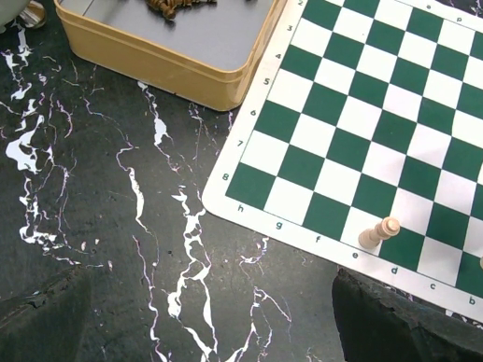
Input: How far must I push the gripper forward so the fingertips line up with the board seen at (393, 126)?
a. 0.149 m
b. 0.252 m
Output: b. 0.252 m
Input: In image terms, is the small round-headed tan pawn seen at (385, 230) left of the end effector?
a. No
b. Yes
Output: a. No
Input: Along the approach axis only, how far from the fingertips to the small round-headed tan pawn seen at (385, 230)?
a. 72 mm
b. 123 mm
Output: b. 123 mm
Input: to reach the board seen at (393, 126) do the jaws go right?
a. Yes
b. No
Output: a. Yes
